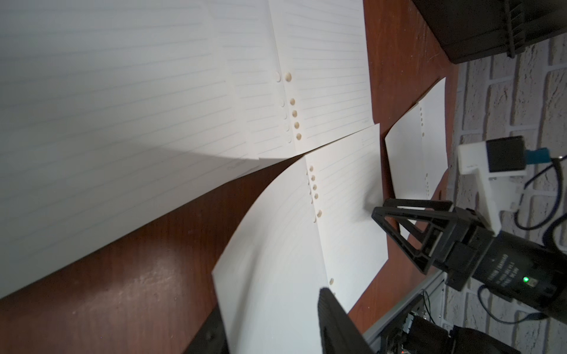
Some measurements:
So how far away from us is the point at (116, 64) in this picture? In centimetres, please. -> 10.2
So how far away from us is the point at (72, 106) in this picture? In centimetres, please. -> 9.3
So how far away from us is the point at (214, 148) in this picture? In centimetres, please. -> 13.6
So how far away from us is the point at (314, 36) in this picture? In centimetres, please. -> 18.5
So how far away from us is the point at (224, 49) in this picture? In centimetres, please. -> 13.4
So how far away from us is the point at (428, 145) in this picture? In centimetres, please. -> 41.0
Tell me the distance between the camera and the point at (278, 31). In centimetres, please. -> 15.9
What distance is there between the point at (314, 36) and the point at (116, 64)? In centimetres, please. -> 15.9
